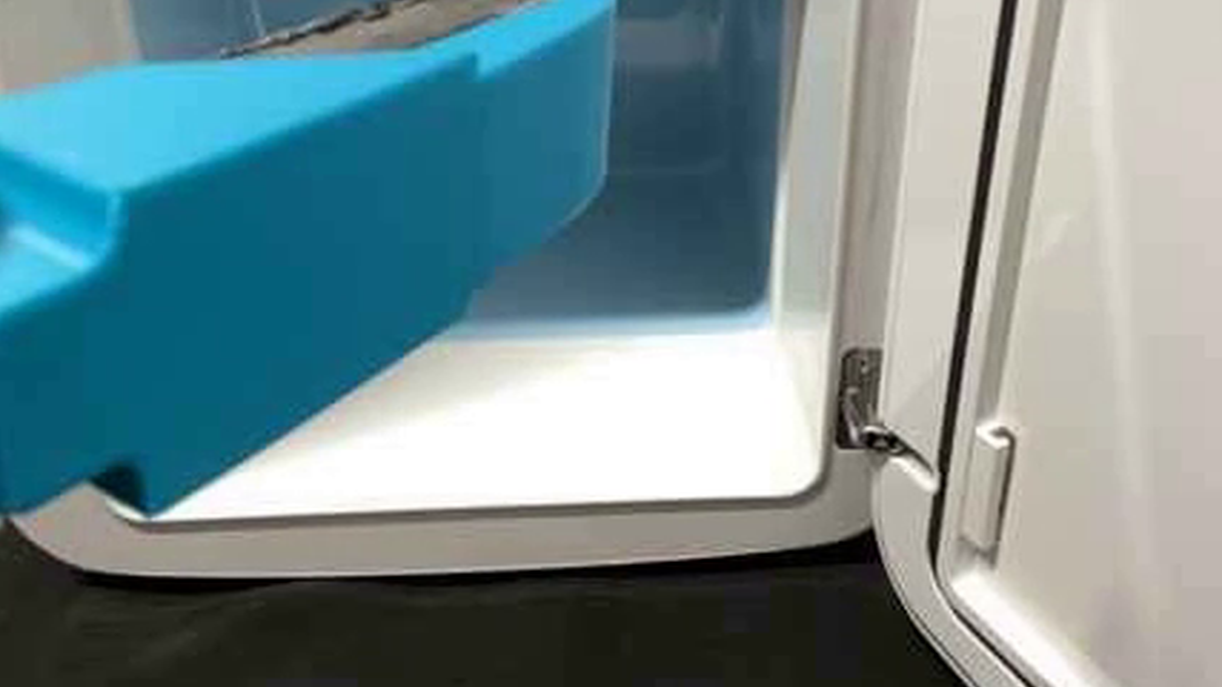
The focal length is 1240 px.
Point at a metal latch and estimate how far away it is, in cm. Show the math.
Pixel: (857, 376)
Edge pixels: (871, 350), (871, 450)
Span in the image = 450 - 350 = 100 px
Actual span ≈ 2.8 cm
Depth = focal length × actual span / span in the image = 1240 × 2.8 / 100 = 34.7 cm
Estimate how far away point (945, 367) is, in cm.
30.5
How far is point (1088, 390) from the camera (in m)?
0.27
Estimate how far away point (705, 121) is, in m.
0.48
